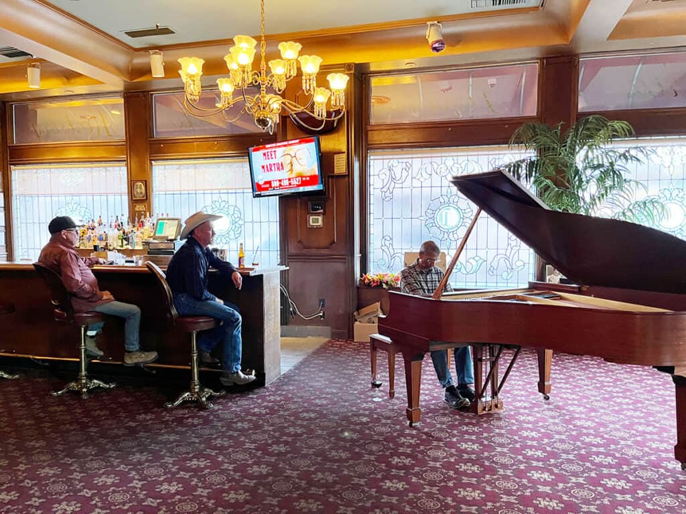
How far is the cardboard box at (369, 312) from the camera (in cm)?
591.0
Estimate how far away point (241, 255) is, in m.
4.30
